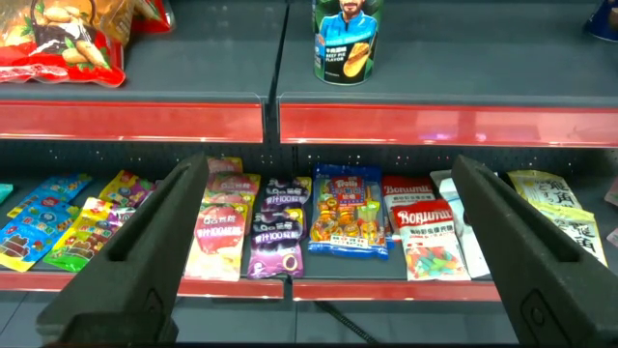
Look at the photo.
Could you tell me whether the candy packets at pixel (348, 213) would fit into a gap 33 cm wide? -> Yes
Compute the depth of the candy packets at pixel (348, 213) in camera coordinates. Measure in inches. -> Maybe 26.3 in.
